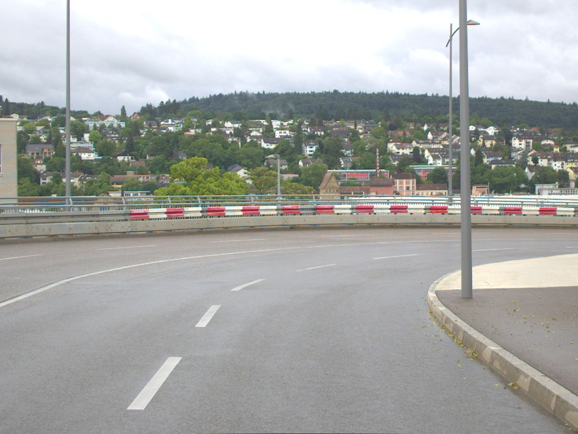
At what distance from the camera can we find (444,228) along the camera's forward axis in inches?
2003

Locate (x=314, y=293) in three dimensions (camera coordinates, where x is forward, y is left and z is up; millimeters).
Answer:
(20864, -430, -1283)

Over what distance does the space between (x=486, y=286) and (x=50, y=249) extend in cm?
1381

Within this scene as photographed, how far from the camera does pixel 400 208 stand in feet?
164

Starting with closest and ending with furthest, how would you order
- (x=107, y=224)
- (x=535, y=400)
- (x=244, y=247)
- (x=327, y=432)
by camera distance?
(x=327, y=432)
(x=535, y=400)
(x=244, y=247)
(x=107, y=224)

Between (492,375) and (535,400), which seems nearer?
(535,400)

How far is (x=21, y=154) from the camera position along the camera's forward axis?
6723 cm

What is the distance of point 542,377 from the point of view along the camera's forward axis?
10186 mm

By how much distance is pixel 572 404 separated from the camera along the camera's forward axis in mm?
8791

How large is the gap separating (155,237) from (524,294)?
2170 centimetres

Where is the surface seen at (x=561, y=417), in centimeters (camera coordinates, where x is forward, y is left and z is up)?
(886, -195, -143)

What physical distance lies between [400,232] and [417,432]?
3796cm

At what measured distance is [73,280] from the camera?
2214cm

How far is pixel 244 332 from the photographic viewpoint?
14.8 m

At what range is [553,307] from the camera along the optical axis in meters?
16.7

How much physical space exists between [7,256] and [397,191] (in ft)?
80.5

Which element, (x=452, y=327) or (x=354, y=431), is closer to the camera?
(x=354, y=431)

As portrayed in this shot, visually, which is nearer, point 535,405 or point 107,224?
point 535,405

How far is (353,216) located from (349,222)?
34cm

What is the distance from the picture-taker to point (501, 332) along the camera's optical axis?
538 inches

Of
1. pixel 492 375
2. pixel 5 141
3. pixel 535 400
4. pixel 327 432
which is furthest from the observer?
pixel 5 141

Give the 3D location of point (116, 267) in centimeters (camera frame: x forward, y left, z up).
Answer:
(2575, 359, -104)

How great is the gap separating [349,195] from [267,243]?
11.5m
